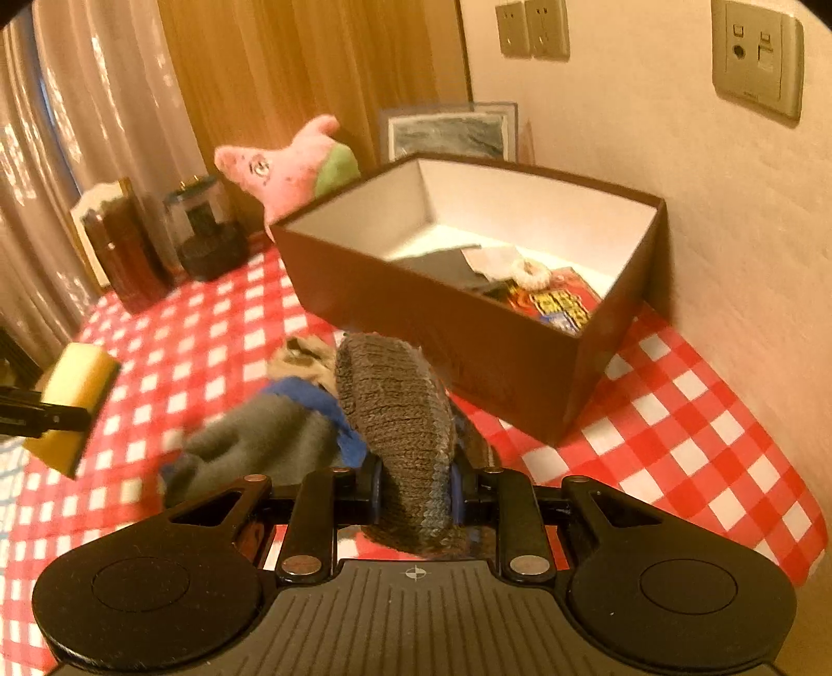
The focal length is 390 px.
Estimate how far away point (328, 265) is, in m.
0.338
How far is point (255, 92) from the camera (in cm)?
49.3
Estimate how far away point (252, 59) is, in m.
0.450
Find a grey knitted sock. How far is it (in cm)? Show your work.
Pixel: (391, 395)
Edges: (371, 450), (455, 433)
Apparent size = sqrt((455 - 371)^2 + (450 - 433)^2) = 86 px
True size: about 2.6 cm
Depth = focal length * true size / apparent size = 390 * 2.6 / 86 = 11.8 cm
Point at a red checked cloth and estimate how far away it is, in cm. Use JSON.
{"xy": [663, 430], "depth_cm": 26.3}
